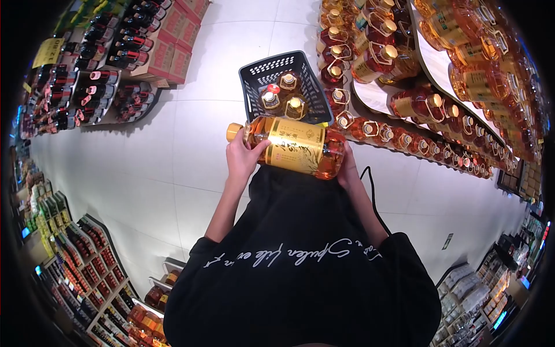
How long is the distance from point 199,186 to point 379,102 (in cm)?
191.4

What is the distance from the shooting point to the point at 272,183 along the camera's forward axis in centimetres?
50.8

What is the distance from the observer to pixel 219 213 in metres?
0.410

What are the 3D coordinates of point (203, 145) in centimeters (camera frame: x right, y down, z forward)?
(-81.7, -32.0, 171.1)

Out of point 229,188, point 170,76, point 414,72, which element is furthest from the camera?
point 170,76

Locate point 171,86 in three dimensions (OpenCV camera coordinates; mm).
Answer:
(-1039, -842, 1291)

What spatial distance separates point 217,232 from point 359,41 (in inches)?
39.69

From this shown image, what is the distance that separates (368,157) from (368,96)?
27.30 inches

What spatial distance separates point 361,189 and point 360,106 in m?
1.033

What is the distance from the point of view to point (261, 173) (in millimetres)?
579

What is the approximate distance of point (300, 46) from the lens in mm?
1204

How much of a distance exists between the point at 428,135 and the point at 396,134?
442 millimetres

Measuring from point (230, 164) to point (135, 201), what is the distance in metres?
1.983

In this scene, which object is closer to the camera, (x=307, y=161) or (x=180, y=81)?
(x=307, y=161)

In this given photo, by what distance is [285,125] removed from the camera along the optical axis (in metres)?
0.457

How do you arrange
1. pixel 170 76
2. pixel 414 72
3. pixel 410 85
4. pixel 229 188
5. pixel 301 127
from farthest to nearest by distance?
pixel 170 76, pixel 410 85, pixel 414 72, pixel 301 127, pixel 229 188

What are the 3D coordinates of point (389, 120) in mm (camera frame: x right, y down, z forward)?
(827, -429, 1162)

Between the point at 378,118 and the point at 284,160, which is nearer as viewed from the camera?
the point at 284,160

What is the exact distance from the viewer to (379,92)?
817 millimetres

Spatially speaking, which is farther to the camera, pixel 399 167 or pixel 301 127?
pixel 399 167

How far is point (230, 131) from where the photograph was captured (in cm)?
49.8

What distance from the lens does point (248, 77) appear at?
36.55 inches

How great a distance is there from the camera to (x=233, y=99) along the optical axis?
5.316 ft
